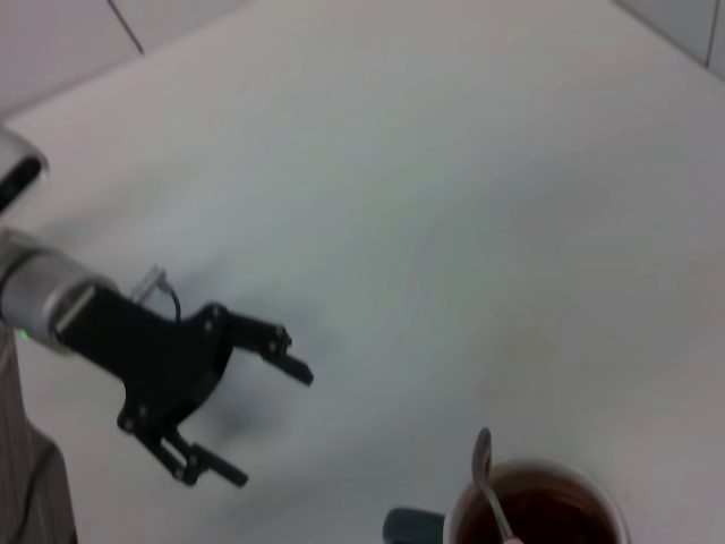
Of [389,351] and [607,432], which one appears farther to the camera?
[389,351]

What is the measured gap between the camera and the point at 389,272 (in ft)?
1.66

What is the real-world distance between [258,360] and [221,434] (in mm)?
57

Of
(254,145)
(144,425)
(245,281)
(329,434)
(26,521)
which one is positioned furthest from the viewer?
(26,521)

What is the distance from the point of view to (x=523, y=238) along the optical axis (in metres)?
0.50

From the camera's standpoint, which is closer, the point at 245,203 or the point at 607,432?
the point at 607,432

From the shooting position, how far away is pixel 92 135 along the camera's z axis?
0.69 metres

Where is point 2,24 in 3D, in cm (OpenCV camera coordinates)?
(-35.8, -24.3, 67.3)

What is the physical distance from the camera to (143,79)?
2.372 ft

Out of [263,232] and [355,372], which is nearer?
[355,372]

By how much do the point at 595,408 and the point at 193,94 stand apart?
0.49 meters

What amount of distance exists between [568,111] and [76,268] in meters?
0.39

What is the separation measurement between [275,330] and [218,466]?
8.0cm

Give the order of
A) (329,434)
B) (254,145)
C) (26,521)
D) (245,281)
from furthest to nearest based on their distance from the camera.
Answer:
(26,521) → (254,145) → (245,281) → (329,434)

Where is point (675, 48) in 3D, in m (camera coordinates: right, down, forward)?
(0.250, -0.184, 0.567)

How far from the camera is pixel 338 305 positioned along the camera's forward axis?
50.1 cm

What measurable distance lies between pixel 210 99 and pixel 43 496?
84.7 centimetres

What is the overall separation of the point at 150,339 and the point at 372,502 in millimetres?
164

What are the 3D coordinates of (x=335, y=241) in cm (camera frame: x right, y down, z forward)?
(-2.7, -2.5, 53.6)

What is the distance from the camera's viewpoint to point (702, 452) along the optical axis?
15.28 inches

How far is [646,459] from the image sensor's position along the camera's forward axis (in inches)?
15.46

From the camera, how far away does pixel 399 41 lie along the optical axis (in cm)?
65.8

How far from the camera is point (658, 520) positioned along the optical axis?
374mm
